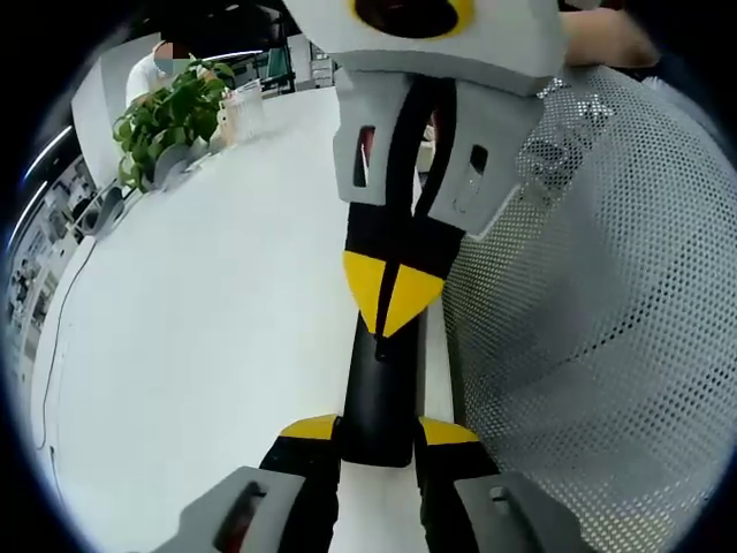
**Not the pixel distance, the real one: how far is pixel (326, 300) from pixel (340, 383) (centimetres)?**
About 6.0cm

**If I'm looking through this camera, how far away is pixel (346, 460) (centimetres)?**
About 10.7cm

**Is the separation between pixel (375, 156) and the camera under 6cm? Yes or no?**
No

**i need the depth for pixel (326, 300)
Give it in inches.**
About 6.7in

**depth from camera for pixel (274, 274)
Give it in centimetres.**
About 18.3cm

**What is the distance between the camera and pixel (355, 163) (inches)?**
About 3.5in

